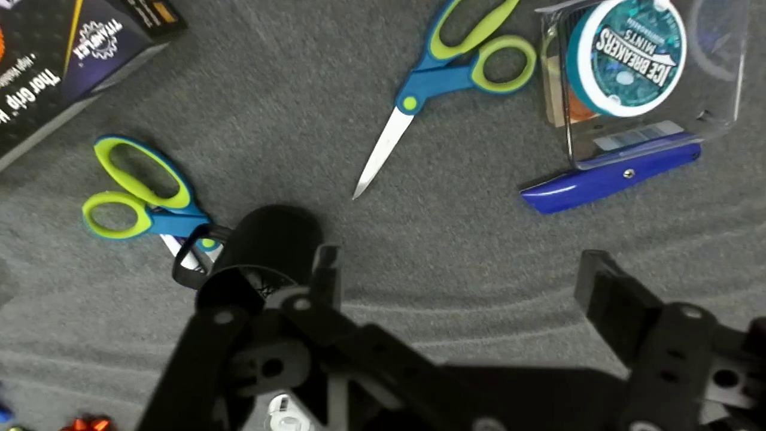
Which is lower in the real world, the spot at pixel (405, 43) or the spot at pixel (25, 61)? spot at pixel (405, 43)
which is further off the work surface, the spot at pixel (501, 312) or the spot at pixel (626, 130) spot at pixel (626, 130)
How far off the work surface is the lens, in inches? 13.6
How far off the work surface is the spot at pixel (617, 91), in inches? 2.2
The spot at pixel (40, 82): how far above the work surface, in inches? 2.2
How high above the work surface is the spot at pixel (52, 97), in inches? 2.2
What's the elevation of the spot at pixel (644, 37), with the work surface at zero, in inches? 1.8
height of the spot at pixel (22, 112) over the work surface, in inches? 2.2
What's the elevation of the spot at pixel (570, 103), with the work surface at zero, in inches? 1.6
